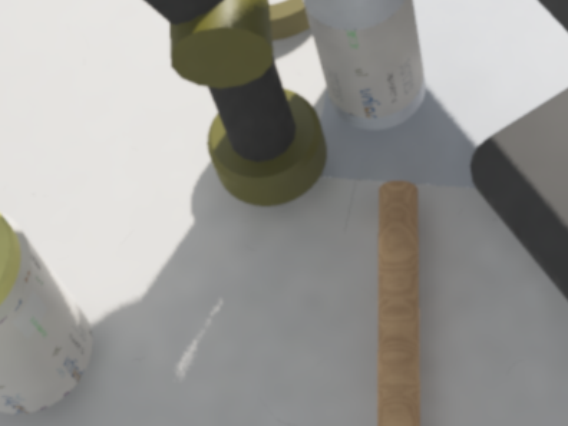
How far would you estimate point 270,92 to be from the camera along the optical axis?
2.603ft

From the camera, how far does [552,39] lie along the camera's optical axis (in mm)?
894

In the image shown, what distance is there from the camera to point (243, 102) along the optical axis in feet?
2.58

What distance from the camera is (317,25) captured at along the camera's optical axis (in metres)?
0.80

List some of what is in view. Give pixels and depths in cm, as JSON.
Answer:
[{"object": "bottle", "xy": [360, 10], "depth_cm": 77.0}]

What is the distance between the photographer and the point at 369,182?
2.846 ft

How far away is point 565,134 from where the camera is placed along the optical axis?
0.85m

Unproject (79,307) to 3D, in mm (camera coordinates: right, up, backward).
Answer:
(-128, -59, -837)

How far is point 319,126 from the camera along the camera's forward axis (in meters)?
0.86

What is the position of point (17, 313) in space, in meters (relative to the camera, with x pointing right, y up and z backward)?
(-0.147, -0.055, -0.737)

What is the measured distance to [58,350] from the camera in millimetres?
793
